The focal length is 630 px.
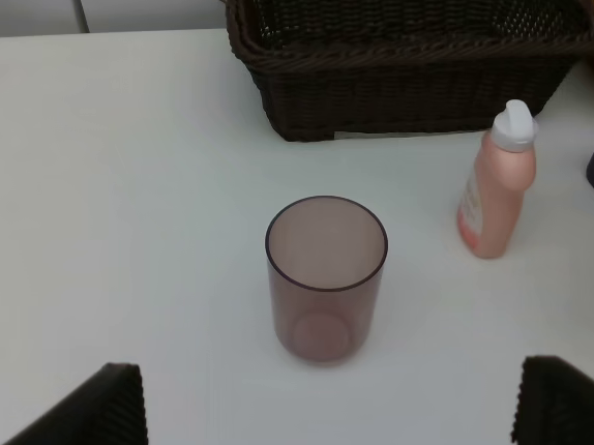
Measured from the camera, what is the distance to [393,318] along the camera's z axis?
436mm

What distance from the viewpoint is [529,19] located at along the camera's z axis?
0.59 m

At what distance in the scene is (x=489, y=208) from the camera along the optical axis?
437 millimetres

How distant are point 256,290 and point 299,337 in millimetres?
75

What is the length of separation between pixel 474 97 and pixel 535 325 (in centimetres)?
19.6

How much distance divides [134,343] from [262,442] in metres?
0.11

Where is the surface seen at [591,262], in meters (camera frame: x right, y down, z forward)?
(0.219, 0.030, 0.470)

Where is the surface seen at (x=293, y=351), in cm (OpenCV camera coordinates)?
(-0.2, 8.3, 40.6)

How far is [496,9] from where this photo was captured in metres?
0.64

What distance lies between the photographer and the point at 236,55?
0.47 m

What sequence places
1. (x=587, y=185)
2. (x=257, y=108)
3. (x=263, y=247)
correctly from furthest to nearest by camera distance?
(x=257, y=108) > (x=587, y=185) > (x=263, y=247)

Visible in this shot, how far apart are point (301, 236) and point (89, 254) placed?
174 mm

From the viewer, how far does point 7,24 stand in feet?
2.16

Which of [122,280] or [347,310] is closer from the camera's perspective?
[347,310]

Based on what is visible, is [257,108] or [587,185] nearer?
[587,185]

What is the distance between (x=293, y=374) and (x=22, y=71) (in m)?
0.41

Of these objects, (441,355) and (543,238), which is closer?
(441,355)

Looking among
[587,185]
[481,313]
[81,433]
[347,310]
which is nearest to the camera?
[81,433]

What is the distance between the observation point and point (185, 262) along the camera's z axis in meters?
0.47

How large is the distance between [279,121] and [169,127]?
0.10 m

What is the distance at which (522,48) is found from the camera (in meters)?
0.47

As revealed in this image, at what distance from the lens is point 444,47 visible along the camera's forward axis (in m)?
0.47

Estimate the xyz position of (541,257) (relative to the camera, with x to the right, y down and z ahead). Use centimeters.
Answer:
(18.3, 2.6, 47.2)
